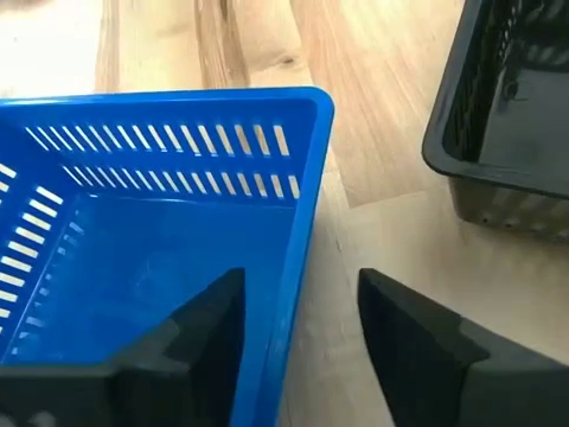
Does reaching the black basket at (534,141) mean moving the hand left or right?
right
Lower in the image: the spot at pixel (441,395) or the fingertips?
the spot at pixel (441,395)
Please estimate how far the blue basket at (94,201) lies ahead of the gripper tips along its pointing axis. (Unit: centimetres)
8.8
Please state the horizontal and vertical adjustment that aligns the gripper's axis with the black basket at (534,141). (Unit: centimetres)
9.4 to the right / 3.2 up
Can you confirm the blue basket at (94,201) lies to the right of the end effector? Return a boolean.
false
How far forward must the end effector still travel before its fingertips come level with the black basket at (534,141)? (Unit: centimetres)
5.3
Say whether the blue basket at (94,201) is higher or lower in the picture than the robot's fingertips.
higher
